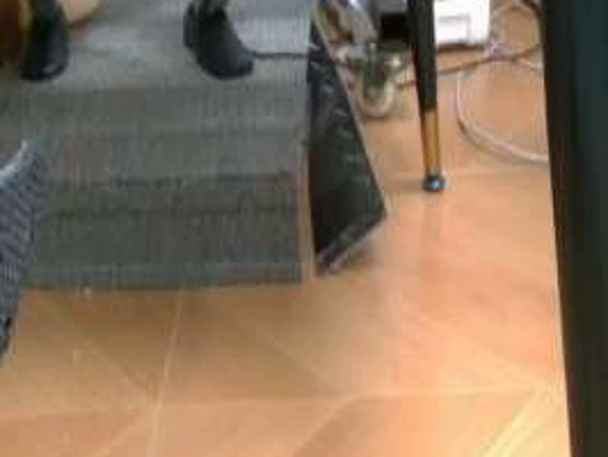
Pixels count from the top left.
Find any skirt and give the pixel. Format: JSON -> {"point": null}
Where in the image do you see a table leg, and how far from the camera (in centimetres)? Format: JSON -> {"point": [600, 108], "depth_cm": 26.8}
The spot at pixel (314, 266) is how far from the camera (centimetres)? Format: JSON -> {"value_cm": 93.8}
